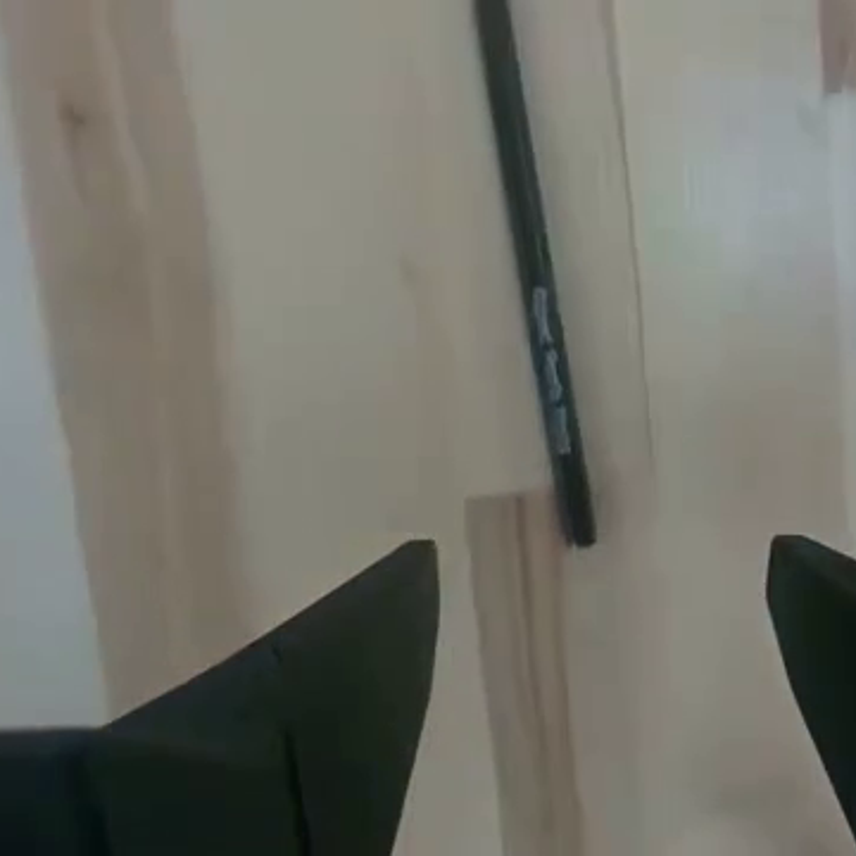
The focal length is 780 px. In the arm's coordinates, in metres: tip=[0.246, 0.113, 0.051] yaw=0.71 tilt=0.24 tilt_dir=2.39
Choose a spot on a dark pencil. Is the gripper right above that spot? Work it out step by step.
Dark pencil: pixel (495, 39)
Where the gripper would land: (588, 482)
Offset right in the image ≈ -0.020 m
Offset up in the image ≈ 0.093 m
Image right, in the arm's axes = (cos(yaw), sin(yaw)) = (cos(0.71), sin(0.71)) = (0.758, 0.652)
Image up, in the arm's axes = (-sin(yaw), cos(yaw)) = (-0.652, 0.758)
Move = offset right × image right + offset up × image up = -0.020 × (0.758, 0.652) + 0.093 × (-0.652, 0.758) = (-0.076, 0.057) m
Goal = tip + move = (0.246, 0.113) + (-0.076, 0.057) = (0.170, 0.170) m
Distance to move = √((-0.076)² + 0.057²) = 0.095 m
Lined up (within 0.02 m)? 0.095 ≥ 0.02, so no
